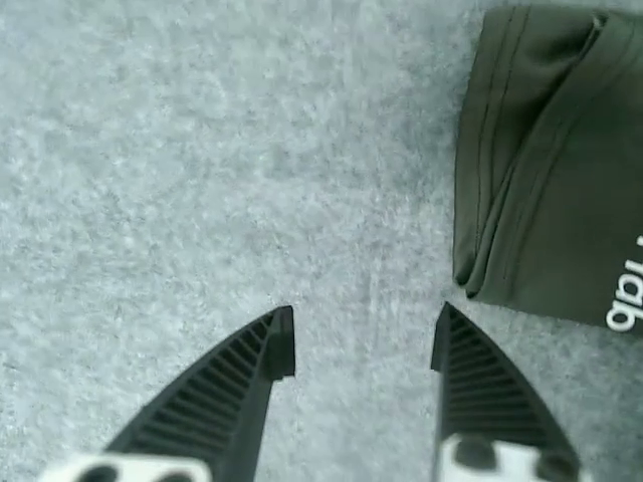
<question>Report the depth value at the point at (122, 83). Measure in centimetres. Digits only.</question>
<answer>25.1</answer>
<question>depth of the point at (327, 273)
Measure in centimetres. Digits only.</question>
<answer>25.0</answer>
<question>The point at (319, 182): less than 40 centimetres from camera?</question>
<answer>yes</answer>
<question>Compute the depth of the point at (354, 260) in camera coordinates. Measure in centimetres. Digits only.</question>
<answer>24.7</answer>
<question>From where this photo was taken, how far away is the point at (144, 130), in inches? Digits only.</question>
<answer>9.9</answer>
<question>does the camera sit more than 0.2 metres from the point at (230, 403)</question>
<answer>no</answer>
